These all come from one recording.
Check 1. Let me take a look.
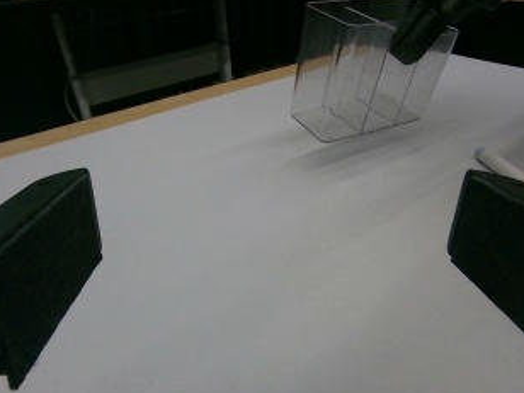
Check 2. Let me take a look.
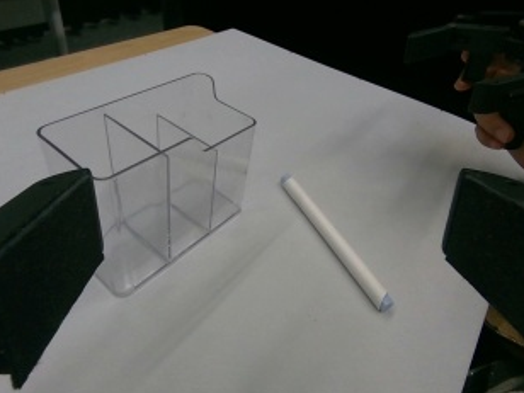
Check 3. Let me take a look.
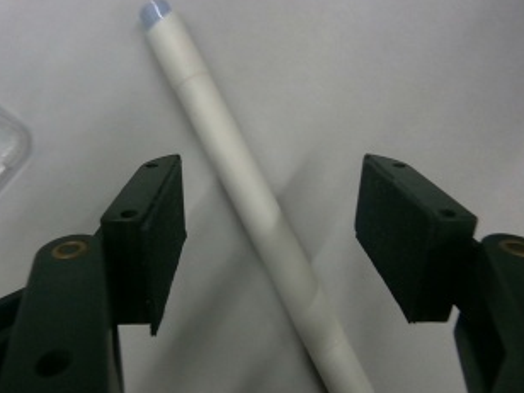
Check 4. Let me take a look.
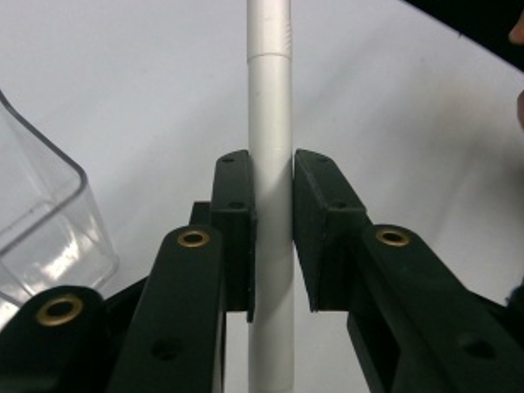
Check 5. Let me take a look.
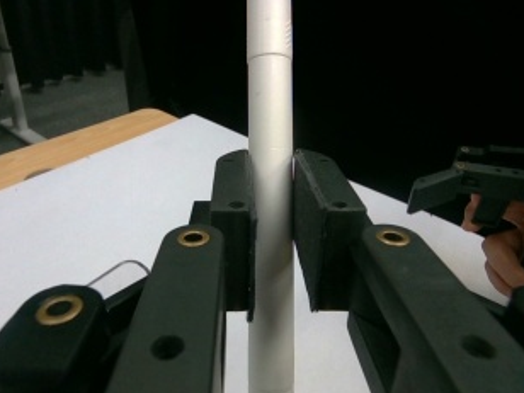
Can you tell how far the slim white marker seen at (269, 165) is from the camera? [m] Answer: It's roughly 0.109 meters from the lens.
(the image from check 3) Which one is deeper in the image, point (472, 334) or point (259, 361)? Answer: Point (259, 361), it's more distant.
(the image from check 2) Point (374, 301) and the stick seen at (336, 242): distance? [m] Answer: Roughly 0.054 meters.
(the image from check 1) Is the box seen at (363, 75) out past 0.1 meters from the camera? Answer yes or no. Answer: yes
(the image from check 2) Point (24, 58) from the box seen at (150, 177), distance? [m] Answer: Approximately 2.264 meters.
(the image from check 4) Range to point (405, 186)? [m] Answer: Around 0.254 meters.
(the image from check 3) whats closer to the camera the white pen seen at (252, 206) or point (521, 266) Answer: Point (521, 266), I think.
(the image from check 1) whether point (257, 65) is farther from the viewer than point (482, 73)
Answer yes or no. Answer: yes
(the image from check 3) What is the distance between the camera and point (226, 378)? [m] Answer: About 0.118 meters.
